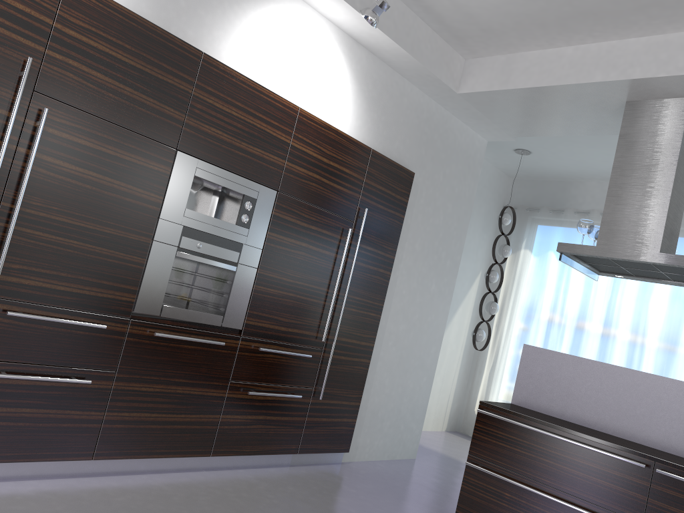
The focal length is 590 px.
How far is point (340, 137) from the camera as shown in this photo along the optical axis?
4.36 metres

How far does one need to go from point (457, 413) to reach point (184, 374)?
5064mm

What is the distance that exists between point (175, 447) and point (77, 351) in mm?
925

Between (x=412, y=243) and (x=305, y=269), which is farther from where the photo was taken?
(x=412, y=243)

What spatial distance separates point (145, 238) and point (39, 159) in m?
0.69

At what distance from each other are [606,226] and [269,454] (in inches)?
114

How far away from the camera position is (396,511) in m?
3.99

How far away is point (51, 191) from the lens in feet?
9.67

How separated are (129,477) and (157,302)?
1.02 metres

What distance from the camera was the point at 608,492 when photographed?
3.36 meters

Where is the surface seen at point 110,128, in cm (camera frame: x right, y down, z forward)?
(-122, -67, 312)

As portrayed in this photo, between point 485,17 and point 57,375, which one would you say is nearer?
point 57,375

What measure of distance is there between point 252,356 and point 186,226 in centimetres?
102

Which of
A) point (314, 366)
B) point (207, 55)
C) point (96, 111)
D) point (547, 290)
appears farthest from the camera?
point (547, 290)

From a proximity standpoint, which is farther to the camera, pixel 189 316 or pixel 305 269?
pixel 305 269

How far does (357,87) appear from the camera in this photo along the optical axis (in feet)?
14.8

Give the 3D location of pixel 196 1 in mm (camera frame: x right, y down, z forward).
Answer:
(-852, -1491, 3456)

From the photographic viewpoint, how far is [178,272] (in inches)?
138

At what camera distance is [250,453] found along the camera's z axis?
13.4 ft

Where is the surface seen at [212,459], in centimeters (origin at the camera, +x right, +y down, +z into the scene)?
(-86, 134, 393)

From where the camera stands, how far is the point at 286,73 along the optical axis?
4.00 metres

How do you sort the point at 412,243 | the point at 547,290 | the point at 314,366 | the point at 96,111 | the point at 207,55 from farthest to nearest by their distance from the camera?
1. the point at 547,290
2. the point at 412,243
3. the point at 314,366
4. the point at 207,55
5. the point at 96,111

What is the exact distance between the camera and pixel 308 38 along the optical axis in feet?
13.5
